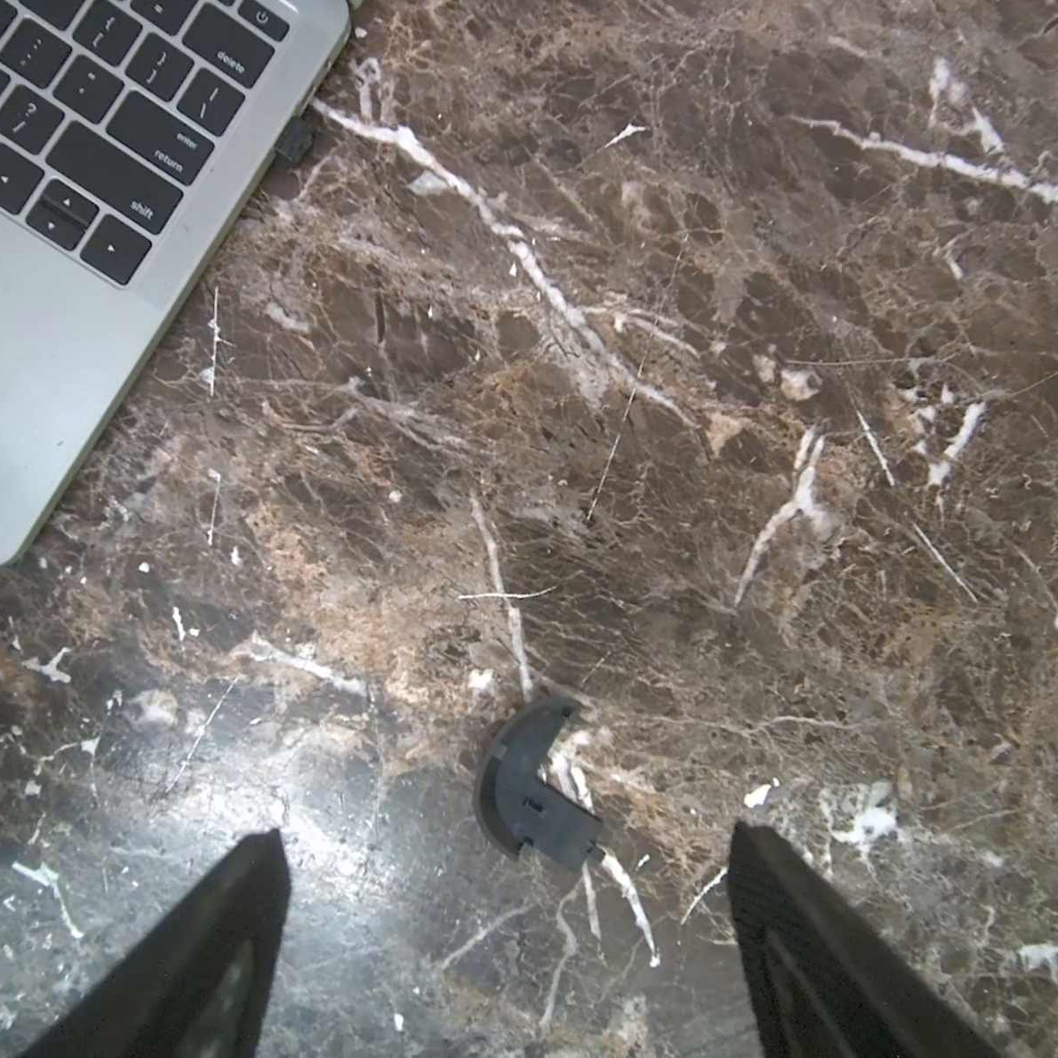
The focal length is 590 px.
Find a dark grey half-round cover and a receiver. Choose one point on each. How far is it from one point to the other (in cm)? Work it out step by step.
Dark grey half-round cover: at (534, 791), depth ≈ 21.0 cm
Receiver: at (296, 143), depth ≈ 19.8 cm
Difference across the image ≈ 22.2 cm
Depth difference = 21.0 − 19.8 = 1.2 cm
Total distance = √(difference across the image² + depth difference²) = √(22.2² + 1.2²) = 22.2 cm
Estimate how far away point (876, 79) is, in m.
0.24
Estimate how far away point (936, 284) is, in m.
0.24
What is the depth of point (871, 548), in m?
0.23
